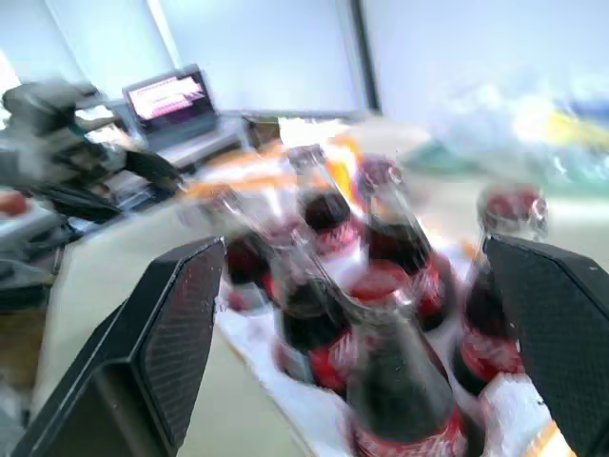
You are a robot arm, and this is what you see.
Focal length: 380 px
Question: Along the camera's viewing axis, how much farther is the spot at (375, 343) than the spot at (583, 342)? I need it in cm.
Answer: approximately 8.8 cm

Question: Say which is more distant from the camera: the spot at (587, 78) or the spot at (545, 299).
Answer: the spot at (587, 78)

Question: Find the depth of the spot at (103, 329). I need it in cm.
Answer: approximately 6.2 cm

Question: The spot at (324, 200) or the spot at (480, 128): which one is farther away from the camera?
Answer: the spot at (480, 128)

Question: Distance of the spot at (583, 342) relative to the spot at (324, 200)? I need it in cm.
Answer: approximately 26.4 cm

